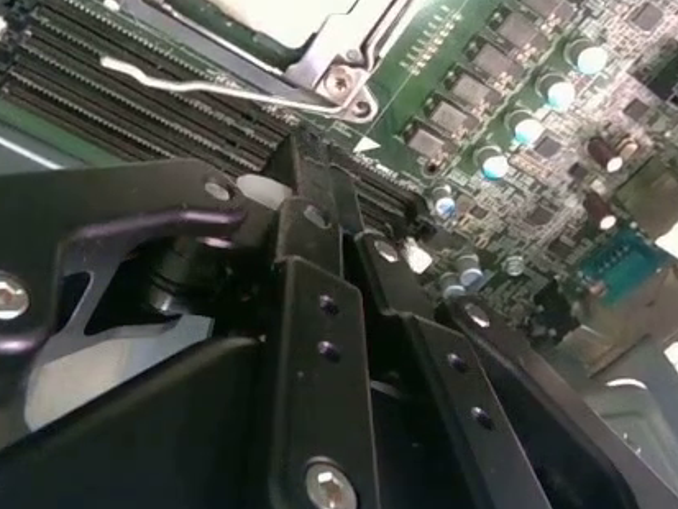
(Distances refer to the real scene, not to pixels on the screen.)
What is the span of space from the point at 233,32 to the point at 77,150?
0.06 m

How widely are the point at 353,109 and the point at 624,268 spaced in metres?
0.11

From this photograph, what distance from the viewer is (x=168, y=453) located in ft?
0.22

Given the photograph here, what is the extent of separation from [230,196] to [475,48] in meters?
0.11

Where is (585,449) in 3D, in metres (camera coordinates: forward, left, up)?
(0.101, -0.035, -0.028)

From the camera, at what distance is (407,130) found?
20.4 cm

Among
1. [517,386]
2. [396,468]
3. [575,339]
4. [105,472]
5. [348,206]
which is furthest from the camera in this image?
[575,339]

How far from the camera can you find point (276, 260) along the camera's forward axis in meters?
0.10

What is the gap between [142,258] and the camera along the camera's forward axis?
0.10 m

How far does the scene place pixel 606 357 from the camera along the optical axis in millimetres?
234

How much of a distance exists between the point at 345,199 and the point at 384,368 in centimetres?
4.8

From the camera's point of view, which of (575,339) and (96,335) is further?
(575,339)

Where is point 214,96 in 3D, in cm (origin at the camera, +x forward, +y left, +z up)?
(19.2, 3.8, 4.8)

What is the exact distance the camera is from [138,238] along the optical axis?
9.3 cm

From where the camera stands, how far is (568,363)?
239 millimetres

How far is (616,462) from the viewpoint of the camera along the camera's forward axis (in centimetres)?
9.9

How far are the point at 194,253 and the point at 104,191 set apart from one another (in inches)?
0.75

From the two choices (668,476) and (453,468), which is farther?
(668,476)

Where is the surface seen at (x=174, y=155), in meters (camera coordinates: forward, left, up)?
(0.203, 0.052, 0.032)

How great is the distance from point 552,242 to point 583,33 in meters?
0.07

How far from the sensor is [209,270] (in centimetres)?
10.7

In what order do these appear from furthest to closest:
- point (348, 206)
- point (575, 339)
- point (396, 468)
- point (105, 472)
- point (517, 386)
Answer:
point (575, 339)
point (348, 206)
point (517, 386)
point (396, 468)
point (105, 472)

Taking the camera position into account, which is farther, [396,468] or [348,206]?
[348,206]
